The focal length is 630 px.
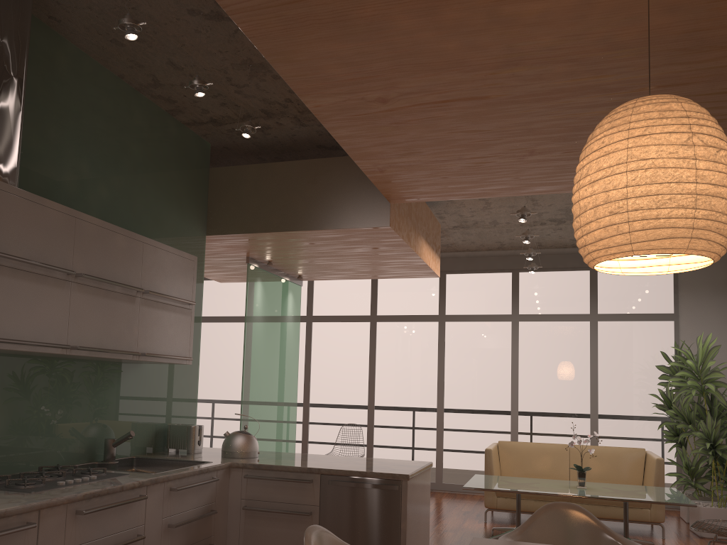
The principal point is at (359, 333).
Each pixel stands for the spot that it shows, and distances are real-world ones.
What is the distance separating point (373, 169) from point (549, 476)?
15.1ft

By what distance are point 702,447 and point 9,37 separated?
21.9ft

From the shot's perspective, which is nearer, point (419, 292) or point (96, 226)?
point (96, 226)

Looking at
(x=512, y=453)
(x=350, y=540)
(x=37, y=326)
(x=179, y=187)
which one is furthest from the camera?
(x=512, y=453)

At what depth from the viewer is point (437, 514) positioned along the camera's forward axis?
713cm

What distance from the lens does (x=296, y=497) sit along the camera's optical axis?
13.0 feet

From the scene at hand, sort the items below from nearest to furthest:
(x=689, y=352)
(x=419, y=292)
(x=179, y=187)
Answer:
(x=179, y=187), (x=689, y=352), (x=419, y=292)

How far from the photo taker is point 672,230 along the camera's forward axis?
1.53 m

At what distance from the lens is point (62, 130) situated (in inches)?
144

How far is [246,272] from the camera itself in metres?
6.76

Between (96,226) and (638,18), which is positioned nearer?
(638,18)

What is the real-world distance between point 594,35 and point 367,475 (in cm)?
261

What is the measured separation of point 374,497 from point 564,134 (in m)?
2.34

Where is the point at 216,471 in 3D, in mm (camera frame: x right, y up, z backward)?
(-900, -871, -3947)

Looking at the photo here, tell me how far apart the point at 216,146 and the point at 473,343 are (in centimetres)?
483

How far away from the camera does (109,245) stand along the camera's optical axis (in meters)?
3.47

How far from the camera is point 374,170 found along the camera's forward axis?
13.1 ft

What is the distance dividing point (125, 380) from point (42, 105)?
1745mm

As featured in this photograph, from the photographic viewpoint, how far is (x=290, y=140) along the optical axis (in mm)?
5106

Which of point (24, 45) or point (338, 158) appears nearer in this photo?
point (24, 45)

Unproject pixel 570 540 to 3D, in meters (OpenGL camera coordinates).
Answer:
(1.04, -1.02, -3.08)

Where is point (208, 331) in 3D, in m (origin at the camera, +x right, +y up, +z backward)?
(-2.42, 0.03, -10.09)

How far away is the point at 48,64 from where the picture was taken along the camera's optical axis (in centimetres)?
355
